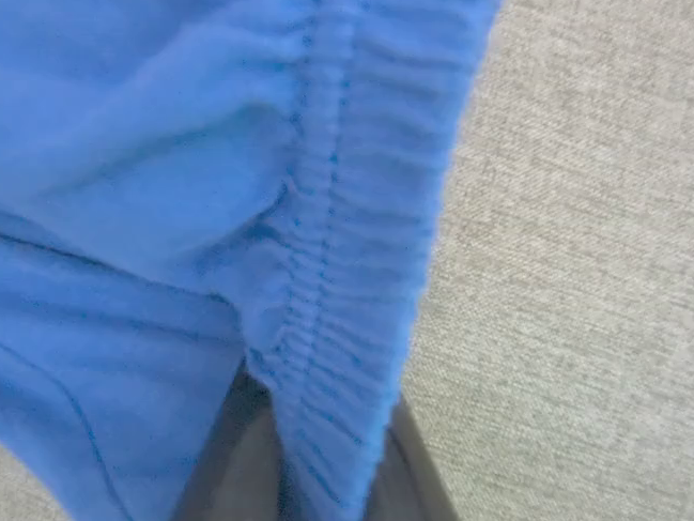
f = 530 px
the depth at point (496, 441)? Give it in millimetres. 130
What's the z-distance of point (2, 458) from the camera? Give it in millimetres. 132
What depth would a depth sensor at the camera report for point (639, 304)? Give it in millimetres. 130
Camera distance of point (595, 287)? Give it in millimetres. 129
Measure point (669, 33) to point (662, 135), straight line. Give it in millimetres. 24
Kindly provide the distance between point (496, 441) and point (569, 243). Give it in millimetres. 50
